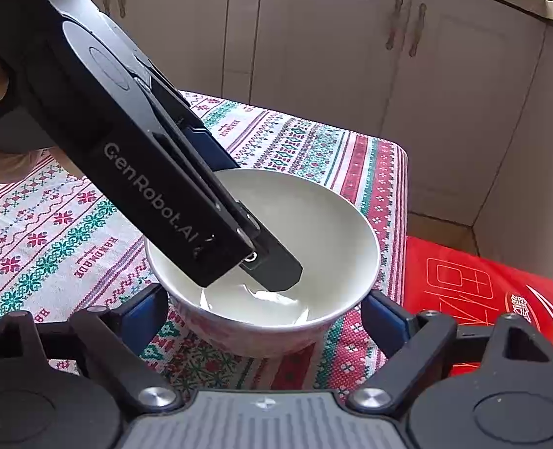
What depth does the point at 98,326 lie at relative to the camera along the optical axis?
3.28 inches

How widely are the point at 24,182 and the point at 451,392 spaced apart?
32.7cm

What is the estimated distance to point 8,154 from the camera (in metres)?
0.114

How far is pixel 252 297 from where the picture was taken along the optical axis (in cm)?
18.9

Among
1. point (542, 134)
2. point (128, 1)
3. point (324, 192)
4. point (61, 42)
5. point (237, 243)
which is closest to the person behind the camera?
point (61, 42)

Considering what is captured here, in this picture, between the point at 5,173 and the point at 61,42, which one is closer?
the point at 61,42

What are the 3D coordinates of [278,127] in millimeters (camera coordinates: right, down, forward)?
(3, -106, 389)

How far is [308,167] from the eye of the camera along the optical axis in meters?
0.333

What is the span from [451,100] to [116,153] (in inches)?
38.13

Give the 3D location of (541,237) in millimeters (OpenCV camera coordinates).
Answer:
(576, 35, 638)

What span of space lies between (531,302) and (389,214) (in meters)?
0.143

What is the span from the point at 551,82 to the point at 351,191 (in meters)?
0.758

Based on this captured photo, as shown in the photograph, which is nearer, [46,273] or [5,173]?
[5,173]

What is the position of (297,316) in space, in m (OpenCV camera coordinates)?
(0.010, 0.046, 0.180)

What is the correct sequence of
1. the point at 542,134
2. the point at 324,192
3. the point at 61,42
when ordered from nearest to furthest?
the point at 61,42 → the point at 324,192 → the point at 542,134

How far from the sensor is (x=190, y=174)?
4.16 inches

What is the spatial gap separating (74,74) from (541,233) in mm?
848

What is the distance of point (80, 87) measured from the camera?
74mm

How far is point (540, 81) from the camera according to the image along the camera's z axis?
0.701 meters

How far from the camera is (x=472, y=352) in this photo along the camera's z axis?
8.9 centimetres

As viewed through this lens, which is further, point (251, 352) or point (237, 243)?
point (251, 352)

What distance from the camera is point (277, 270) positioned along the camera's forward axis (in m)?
0.148

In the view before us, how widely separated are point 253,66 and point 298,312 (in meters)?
0.895
